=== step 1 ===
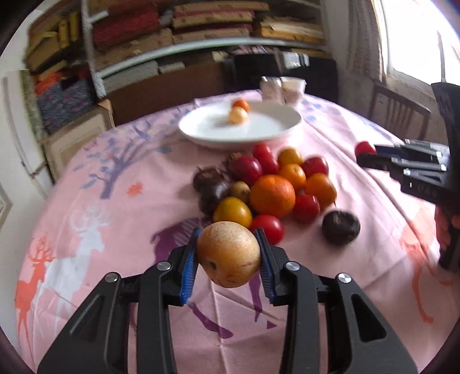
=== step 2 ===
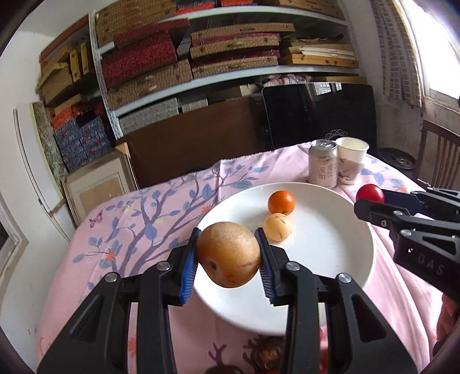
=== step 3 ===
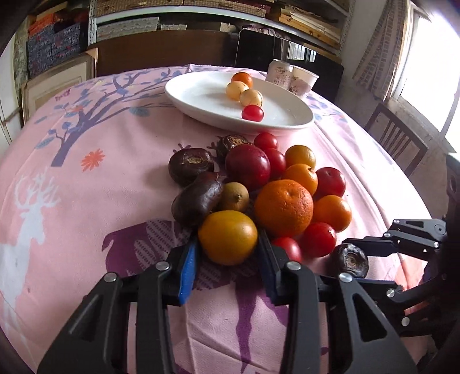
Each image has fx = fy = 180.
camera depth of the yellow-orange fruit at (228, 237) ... 3.8 in
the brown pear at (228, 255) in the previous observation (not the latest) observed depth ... 3.4 in
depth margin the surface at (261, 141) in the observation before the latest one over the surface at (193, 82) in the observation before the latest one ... 6.8 in
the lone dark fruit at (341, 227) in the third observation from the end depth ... 5.5 in
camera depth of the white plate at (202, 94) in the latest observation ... 11.4 in
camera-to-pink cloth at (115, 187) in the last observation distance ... 5.6 in
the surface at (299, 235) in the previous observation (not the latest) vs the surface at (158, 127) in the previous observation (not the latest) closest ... the surface at (299, 235) in the previous observation (not the latest)
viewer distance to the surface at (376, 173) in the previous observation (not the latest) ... 11.7 in
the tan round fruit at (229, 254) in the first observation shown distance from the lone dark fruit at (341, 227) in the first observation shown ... 4.8 in
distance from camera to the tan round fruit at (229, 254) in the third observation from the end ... 3.3 in
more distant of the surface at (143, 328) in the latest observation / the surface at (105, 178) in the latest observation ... the surface at (105, 178) in the latest observation
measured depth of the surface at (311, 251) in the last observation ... 4.9 in
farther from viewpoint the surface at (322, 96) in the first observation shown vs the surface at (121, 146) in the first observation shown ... the surface at (322, 96) in the first observation shown
